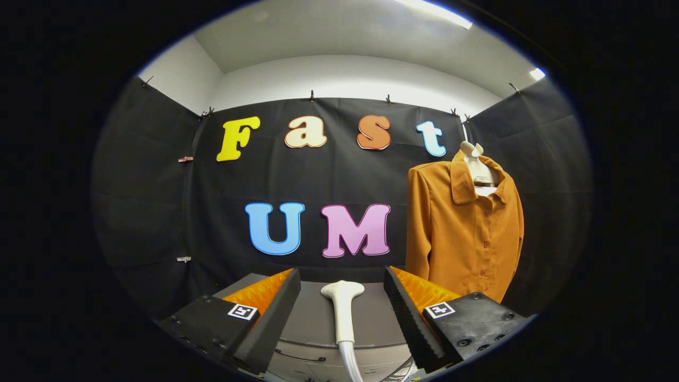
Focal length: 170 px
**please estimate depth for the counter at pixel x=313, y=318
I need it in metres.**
roughly 0.30 m

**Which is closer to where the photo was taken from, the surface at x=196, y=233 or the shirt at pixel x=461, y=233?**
the shirt at pixel x=461, y=233

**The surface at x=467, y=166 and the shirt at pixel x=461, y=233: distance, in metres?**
roughly 0.19 m

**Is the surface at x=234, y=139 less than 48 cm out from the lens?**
no

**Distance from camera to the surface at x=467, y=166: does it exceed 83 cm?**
no

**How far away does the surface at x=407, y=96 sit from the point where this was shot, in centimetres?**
roughly 103 cm

